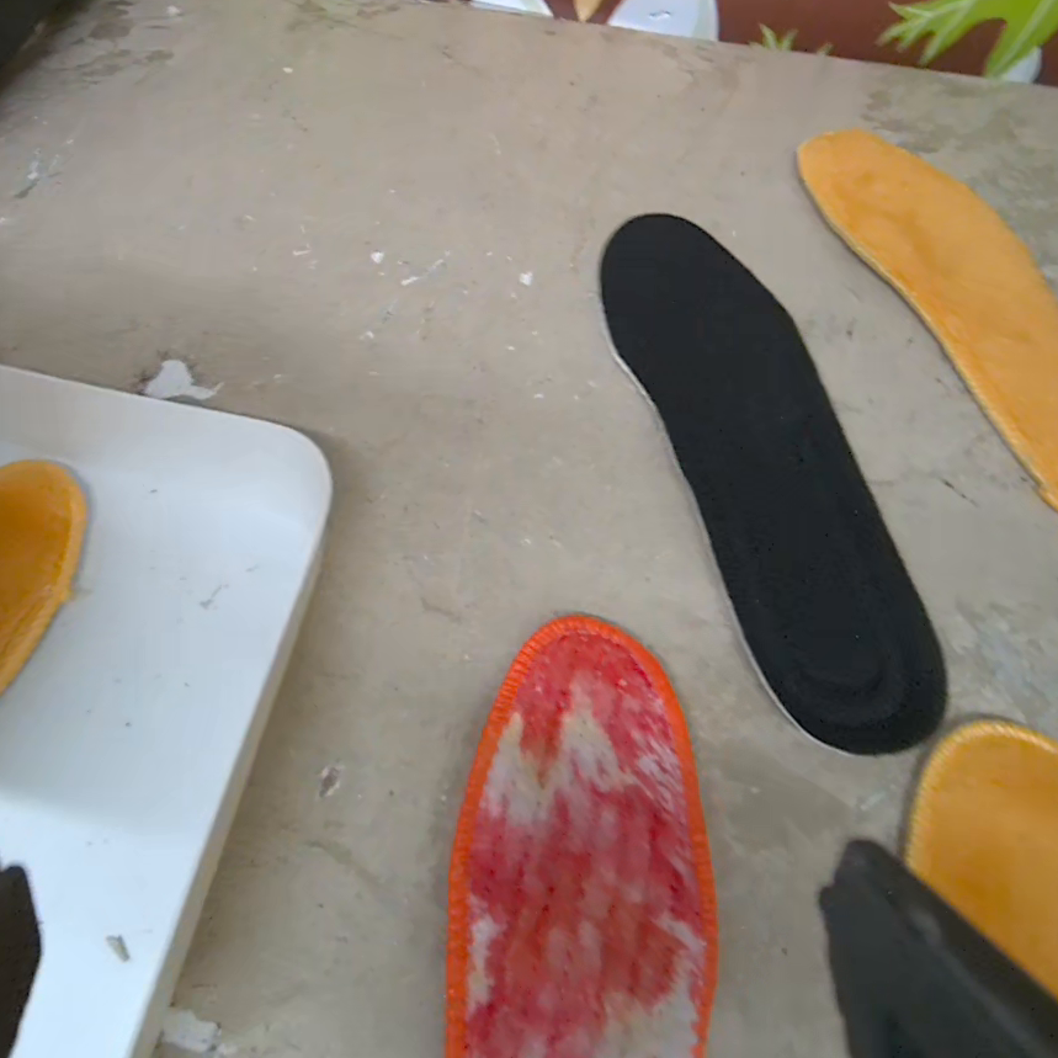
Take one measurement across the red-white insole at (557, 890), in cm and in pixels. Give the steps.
Physical size ≈ 7.3 cm
Edges: (449, 886), (714, 897)
Size in the image = √((714 − 449)² + (897 − 886)²) = 265 px
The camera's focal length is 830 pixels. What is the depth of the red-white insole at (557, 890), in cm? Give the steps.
Distance = focal length × physical size ÷ size in the image = 830 × 7.3 ÷ 265 = 22.9 cm
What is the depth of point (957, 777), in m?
0.251
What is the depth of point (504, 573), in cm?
29.8
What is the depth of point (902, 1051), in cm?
8.2
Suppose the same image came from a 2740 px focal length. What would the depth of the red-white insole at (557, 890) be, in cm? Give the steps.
Distance = focal length × physical size ÷ size in the image = 2740 × 7.3 ÷ 265 = 75.5 cm
